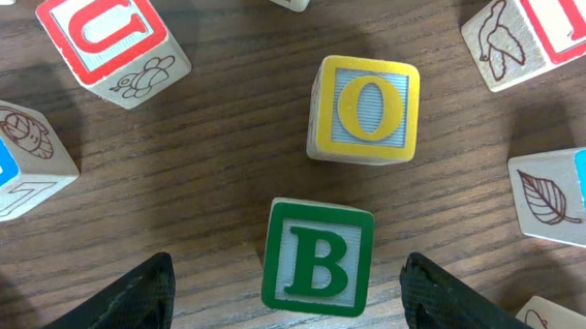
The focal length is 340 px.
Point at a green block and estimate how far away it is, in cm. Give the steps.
Position in the image: (318, 250)
Edge pixels: (311, 312), (324, 204)
Size in the image = sqrt((324 - 311)^2 + (312 - 204)^2) = 109 px
True size ≈ 3.1 cm
Distance from the camera = focal length * true size / size in the image = 340 * 3.1 / 109 = 9.7 cm
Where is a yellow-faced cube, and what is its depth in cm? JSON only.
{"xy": [364, 100], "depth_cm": 10.1}
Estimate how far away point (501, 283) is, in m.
0.13
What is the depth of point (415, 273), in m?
0.08
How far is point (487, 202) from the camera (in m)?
0.13
